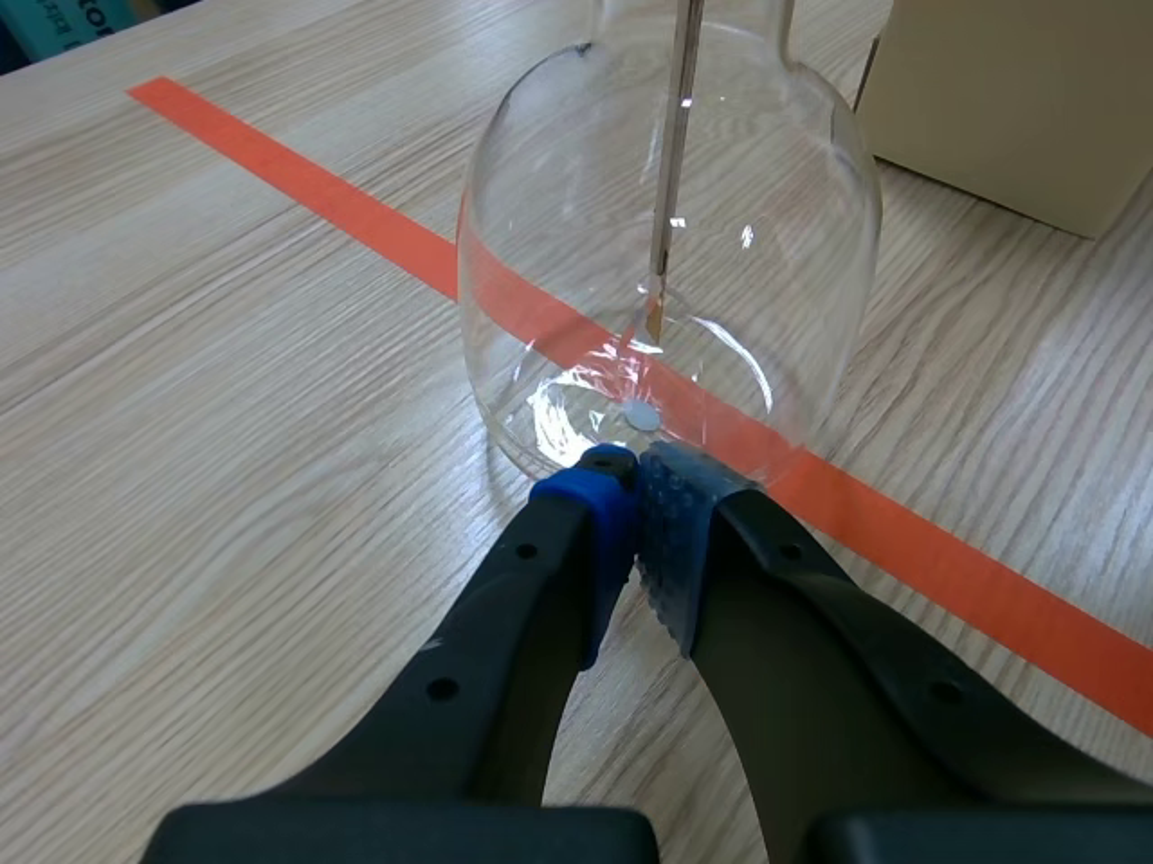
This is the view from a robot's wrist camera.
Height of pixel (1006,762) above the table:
0.095 metres
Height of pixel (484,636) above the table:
0.086 metres
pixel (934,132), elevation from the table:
0.018 metres
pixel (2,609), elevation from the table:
0.000 metres
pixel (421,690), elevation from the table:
0.090 metres
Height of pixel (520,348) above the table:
0.047 metres
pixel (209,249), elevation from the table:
0.000 metres
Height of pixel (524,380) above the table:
0.040 metres
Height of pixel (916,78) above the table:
0.033 metres
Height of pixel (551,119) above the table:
0.088 metres
